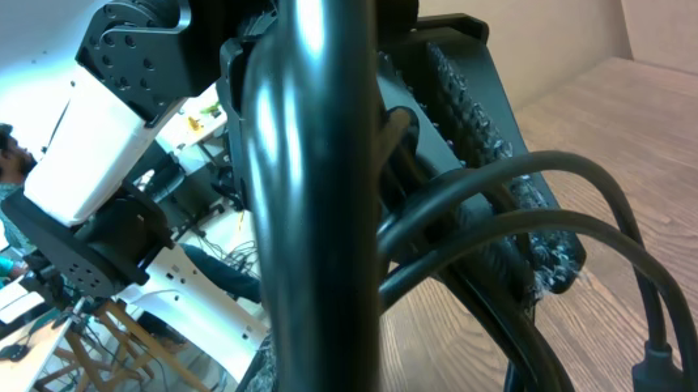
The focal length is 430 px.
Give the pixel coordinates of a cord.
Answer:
[313,157]

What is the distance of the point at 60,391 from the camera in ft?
7.230

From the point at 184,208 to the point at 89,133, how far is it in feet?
12.828

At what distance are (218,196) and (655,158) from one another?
3770 millimetres

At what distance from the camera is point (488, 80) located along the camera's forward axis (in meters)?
0.130

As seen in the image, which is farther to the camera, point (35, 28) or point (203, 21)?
point (35, 28)

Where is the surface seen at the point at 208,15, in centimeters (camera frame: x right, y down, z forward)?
(-7.0, -9.0, 20.6)

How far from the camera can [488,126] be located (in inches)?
4.81

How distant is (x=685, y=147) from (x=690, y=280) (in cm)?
25.8

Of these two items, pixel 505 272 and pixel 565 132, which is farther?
pixel 565 132

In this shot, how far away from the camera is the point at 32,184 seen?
339 mm

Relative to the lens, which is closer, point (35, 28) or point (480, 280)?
point (480, 280)

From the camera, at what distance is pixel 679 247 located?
0.548 m

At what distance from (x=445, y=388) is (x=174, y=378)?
86.86 inches

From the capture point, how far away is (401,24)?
145 millimetres

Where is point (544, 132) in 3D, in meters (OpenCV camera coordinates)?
(0.393, -0.128, 0.880)

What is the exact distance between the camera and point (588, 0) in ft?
2.987

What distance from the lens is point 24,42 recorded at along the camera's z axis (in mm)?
2934
